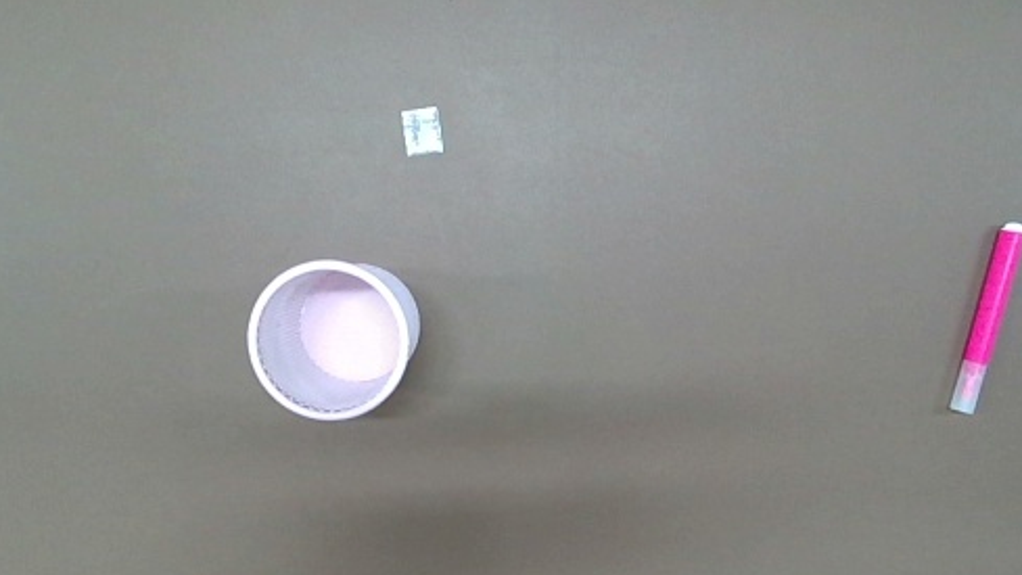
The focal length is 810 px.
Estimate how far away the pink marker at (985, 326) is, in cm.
53.7
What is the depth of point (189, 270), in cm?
53.3
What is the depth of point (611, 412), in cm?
54.9
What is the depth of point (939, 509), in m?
0.56
